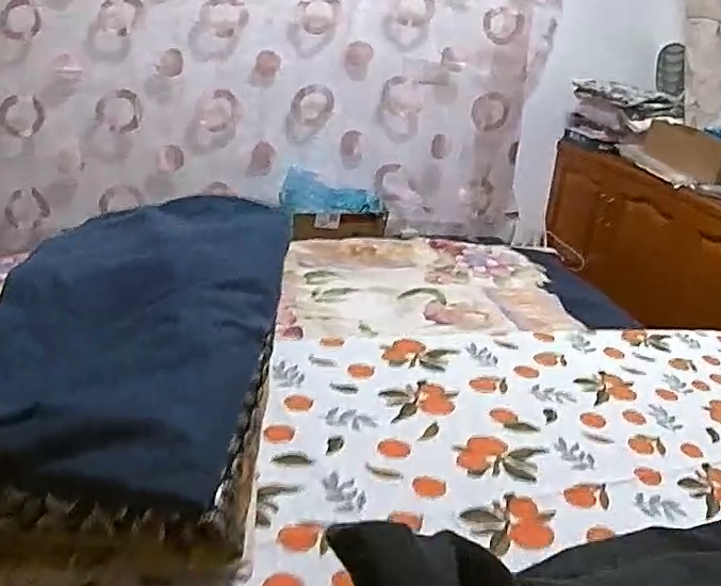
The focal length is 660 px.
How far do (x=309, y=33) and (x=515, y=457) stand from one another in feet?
6.62

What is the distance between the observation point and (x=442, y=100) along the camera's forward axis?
7.551 ft

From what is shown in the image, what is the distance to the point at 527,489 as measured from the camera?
378 millimetres

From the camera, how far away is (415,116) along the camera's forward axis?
230.3 cm

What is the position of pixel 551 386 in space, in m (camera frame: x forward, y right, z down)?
(0.499, 0.149, 0.070)

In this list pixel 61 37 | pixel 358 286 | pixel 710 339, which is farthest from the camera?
pixel 61 37

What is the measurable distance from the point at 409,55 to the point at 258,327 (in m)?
2.06

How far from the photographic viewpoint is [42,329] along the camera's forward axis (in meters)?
0.33

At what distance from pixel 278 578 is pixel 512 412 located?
225 millimetres

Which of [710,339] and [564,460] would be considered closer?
[564,460]

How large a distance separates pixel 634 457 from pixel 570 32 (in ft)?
7.60

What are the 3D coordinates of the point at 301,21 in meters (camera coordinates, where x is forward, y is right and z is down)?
(2.119, -0.205, -0.931)

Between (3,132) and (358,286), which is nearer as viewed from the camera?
(358,286)

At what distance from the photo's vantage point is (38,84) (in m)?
1.97

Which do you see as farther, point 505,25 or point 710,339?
point 505,25

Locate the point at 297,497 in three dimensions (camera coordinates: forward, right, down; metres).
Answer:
(0.357, -0.036, 0.113)

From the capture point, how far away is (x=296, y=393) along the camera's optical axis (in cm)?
46.1

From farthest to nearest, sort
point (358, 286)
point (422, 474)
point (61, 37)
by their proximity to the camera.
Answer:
1. point (61, 37)
2. point (358, 286)
3. point (422, 474)

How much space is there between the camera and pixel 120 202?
2.17m

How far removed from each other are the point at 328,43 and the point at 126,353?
2.04 metres

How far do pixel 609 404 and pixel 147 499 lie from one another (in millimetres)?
362

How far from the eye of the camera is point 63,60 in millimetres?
1971

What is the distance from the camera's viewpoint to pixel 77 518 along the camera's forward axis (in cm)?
26.5
